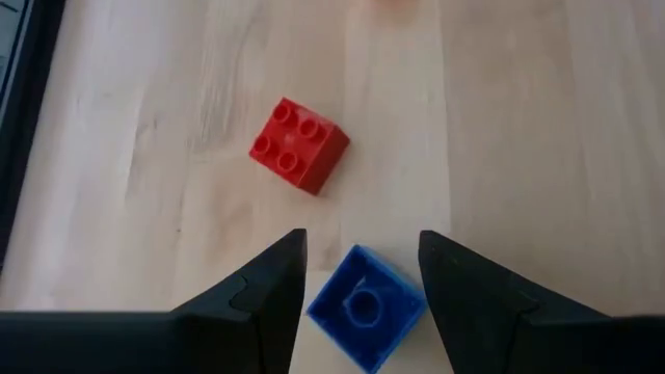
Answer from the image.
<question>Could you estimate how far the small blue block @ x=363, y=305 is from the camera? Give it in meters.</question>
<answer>0.126 m.</answer>
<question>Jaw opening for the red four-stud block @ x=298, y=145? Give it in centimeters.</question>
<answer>3.6 cm.</answer>
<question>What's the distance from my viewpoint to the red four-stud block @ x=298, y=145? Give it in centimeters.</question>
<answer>14.3 cm.</answer>
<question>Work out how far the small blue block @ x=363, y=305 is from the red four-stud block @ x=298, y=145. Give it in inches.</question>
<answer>2.7 in.</answer>
